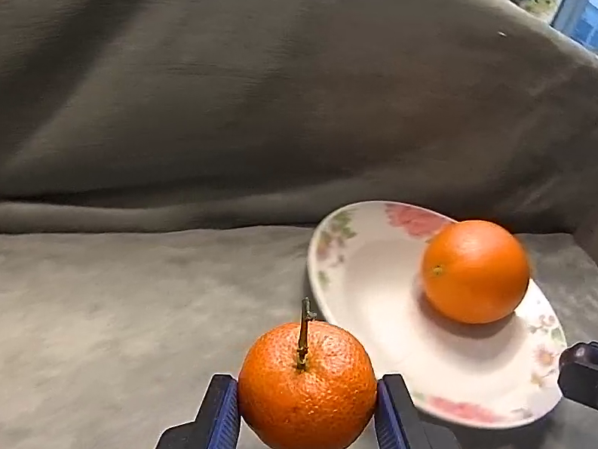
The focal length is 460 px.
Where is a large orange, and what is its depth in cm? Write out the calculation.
Location: (476, 271)
Opposite edges: (474, 219), (474, 326)
Apparent span = 326 - 219 = 107 px
True span ≈ 6.5 cm
Depth = focal length · true span / apparent span = 460 · 6.5 / 107 = 27.9 cm
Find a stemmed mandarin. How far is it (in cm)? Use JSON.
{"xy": [308, 392], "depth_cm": 10.6}
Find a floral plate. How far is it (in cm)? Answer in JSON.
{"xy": [378, 329], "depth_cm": 26.5}
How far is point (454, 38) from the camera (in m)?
0.260
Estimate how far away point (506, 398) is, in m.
0.234
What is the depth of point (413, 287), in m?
0.303
